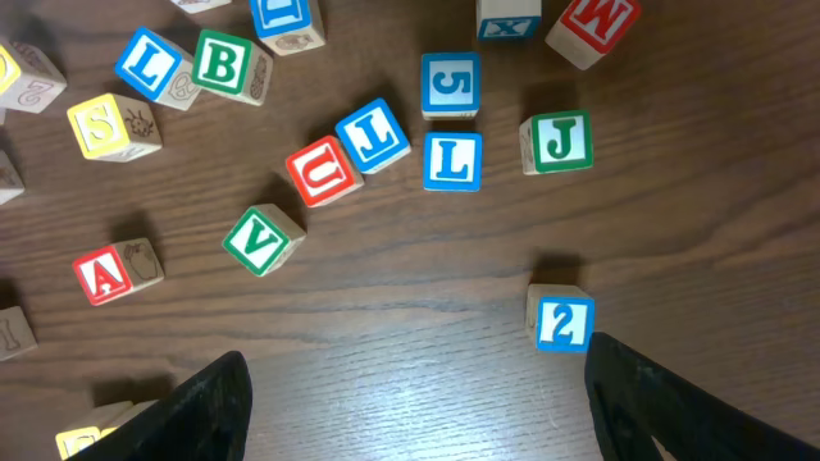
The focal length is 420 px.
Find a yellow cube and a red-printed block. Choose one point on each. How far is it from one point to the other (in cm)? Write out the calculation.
Yellow cube: pixel (112, 121), depth: about 23.1 cm
Red-printed block: pixel (326, 177), depth: about 22.4 cm
Offset across the image: about 12.6 cm
Depth offset = 23.1 - 22.4 = 0.7 cm
Straight-line distance = sqrt(offset across the image^2 + depth offset^2) = sqrt(12.6^2 + 0.7^2) = 12.6 cm
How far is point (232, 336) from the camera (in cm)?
27.0
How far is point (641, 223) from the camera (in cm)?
24.3
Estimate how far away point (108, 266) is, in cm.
23.9
